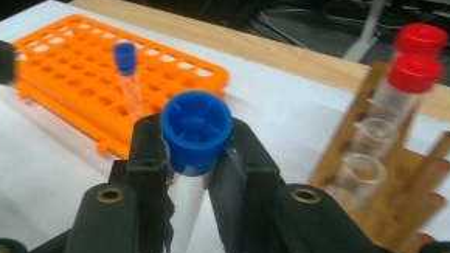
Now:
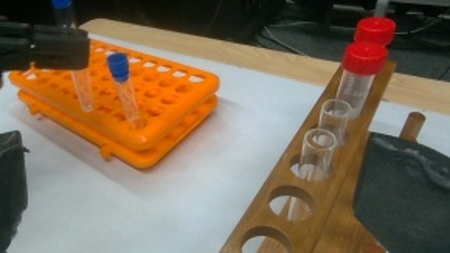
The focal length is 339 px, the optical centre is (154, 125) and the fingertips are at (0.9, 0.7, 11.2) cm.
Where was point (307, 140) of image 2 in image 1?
[349, 168]
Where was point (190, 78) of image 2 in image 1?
[197, 71]
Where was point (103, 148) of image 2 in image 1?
[99, 143]
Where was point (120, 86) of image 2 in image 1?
[123, 77]
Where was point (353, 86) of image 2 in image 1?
[389, 100]
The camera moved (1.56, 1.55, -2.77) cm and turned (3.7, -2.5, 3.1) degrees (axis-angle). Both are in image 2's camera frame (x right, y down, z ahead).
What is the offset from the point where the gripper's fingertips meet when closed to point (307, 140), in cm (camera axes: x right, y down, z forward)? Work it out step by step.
Match in image 1: (349, 168)
Lens distortion: small
Corrected for the turn = (349, 168) rotated by (-3.7, 2.5, -3.1) degrees = (374, 180)
Shift in x = 374 - 307 = 67 px
Pixels from centre = 374 - 154 = 220 px
Depth = (focal length * move right - pixels from centre * move ahead) / shift = (339 * 1.56 - 220 * (-2.77)) / 67 = (528.84 - (-609.4)) / 67 = 1138.24 / 67 = 17.0 cm
Right of the camera = (x - centre x) * depth / focal length = (307 - 154) * 17.0 / 339 = 7.7 cm
Down from the camera = (y - centre y) * depth / focal length = (140 - 125) * 17.0 / 339 = 0.8 cm
Offset = (right, down, depth) - fingertips = (7.7, 0.8, 17.0) - (0.9, 0.7, 11.2) = (6.8, 0.1, 5.8) cm
Between the fingers? no
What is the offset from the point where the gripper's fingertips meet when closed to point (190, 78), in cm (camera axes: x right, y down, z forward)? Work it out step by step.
Match in image 1: (197, 71)
Lens distortion: small
Corrected for the turn = (197, 71) rotated by (-3.7, 2.5, -3.1) degrees = (209, 90)
Shift in x = 209 - 190 = 19 px
Pixels from centre = 209 - 154 = 55 px
Depth = (focal length * move right - pixels from centre * move ahead) / shift = (339 * 1.56 - 55 * (-2.77)) / 19 = (528.84 - (-152.35)) / 19 = 681.19 / 19 = 35.9 cm
Right of the camera = (x - centre x) * depth / focal length = (190 - 154) * 35.9 / 339 = 3.8 cm
Down from the camera = (y - centre y) * depth / focal length = (78 - 125) * 35.9 / 339 = -5.0 cm
Offset = (right, down, depth) - fingertips = (3.8, -5.0, 35.9) - (0.9, 0.7, 11.2) = (2.9, -5.7, 24.7) cm
Between the fingers? no
